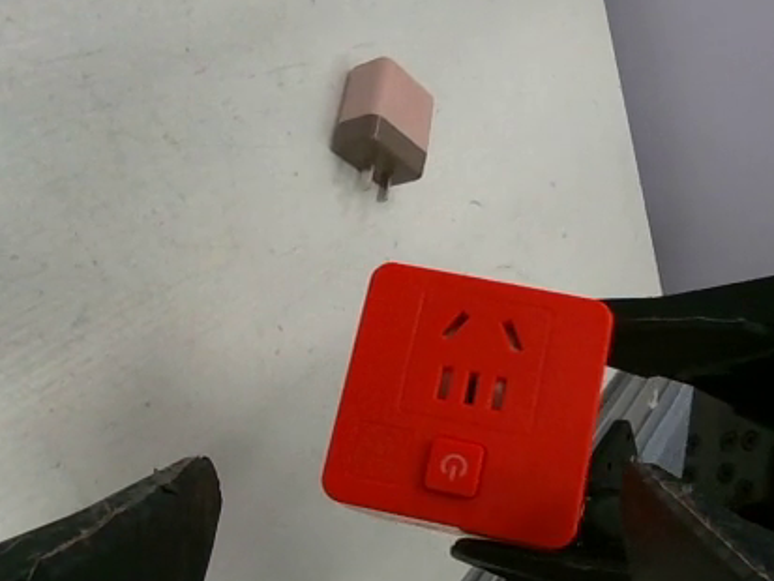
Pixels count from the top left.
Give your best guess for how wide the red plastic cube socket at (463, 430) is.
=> 57 millimetres, roughly.
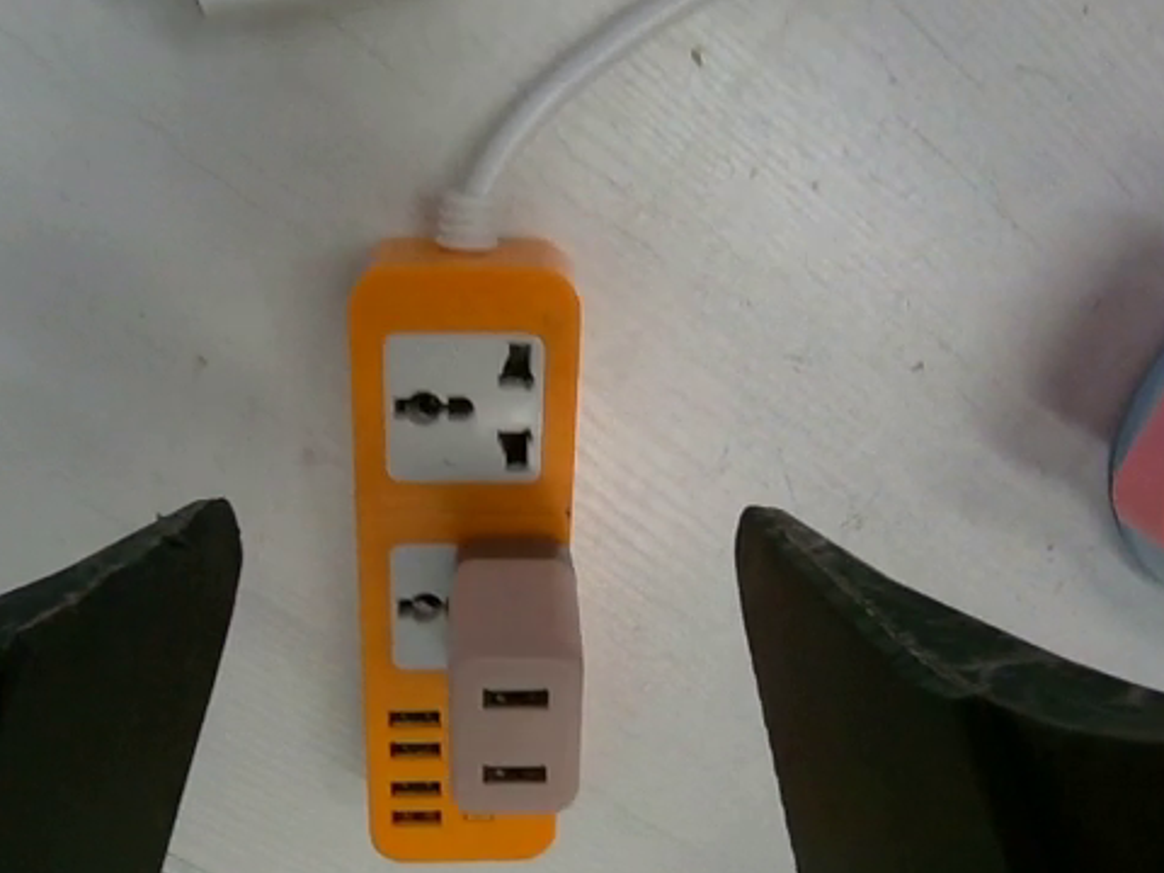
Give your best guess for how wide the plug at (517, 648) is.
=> 25 millimetres, roughly.
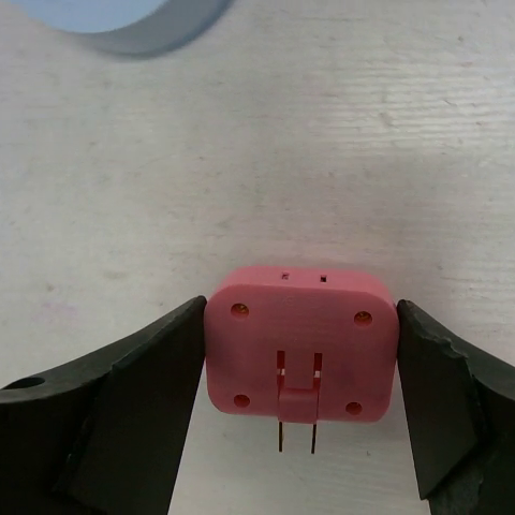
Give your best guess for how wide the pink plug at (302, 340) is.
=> 64 millimetres, roughly.
